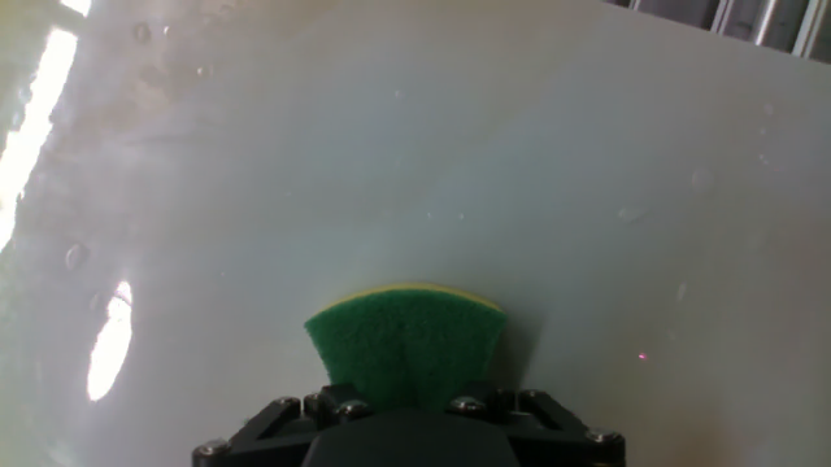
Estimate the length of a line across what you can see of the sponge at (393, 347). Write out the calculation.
Real span ≈ 5.6 cm
Endpoints: (316, 347), (494, 347)
Span in pixels = 494 - 316 = 178 px
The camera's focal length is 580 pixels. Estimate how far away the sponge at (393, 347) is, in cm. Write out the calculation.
Distance = focal length × real span / span in pixels = 580 × 5.6 / 178 = 18.2 cm
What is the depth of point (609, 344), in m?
0.263
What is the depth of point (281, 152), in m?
0.257
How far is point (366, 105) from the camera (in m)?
0.257
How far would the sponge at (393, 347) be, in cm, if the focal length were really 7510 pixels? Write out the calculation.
Distance = focal length × real span / span in pixels = 7510 × 5.6 / 178 = 236.3 cm
